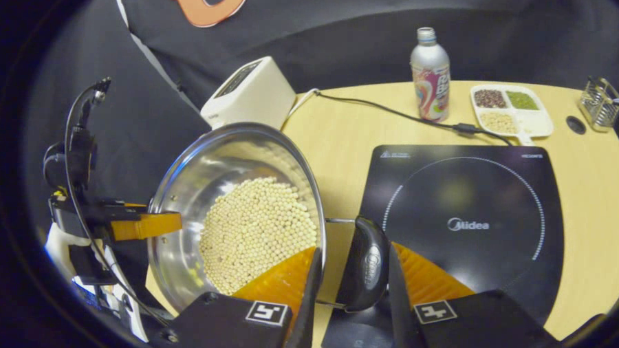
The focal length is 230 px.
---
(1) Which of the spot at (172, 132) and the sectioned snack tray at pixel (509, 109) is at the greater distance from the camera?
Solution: spot at (172, 132)
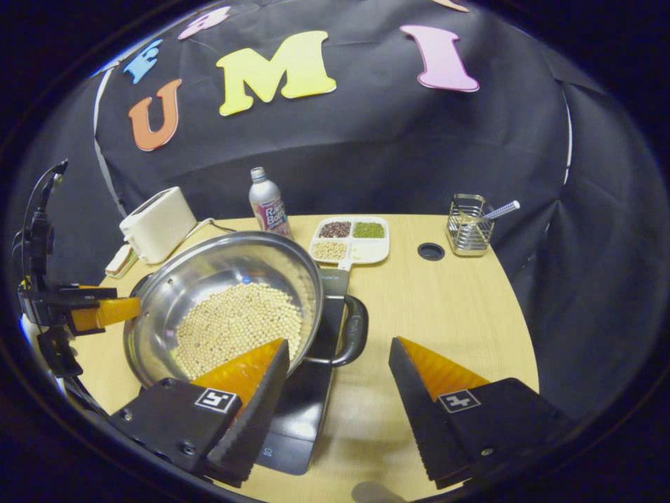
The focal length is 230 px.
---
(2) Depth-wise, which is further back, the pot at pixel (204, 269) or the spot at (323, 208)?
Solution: spot at (323, 208)
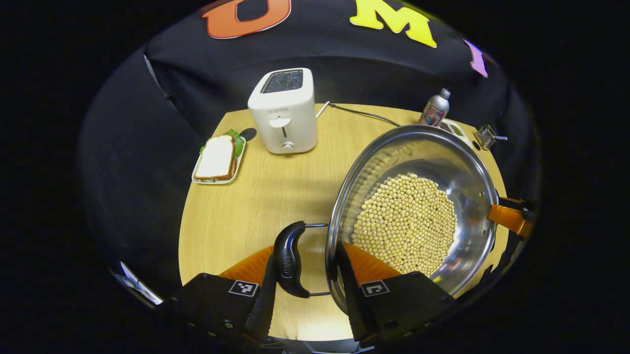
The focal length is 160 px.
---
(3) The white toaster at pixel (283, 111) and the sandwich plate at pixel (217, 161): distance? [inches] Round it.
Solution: 7
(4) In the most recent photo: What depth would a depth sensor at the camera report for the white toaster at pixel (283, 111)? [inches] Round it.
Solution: 9
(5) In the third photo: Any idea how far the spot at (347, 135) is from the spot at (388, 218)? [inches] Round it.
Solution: 9
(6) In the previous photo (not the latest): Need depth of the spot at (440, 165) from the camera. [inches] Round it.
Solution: 21
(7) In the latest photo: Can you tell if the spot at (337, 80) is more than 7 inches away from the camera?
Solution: yep
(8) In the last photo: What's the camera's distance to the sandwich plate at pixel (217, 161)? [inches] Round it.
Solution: 11
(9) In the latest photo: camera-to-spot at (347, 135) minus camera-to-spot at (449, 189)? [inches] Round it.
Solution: 6
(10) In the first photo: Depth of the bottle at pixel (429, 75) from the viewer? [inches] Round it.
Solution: 11
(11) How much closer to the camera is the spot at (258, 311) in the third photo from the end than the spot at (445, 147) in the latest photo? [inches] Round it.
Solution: 3
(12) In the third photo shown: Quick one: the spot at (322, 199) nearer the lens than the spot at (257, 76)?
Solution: yep
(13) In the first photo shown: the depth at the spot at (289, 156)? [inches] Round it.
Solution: 8
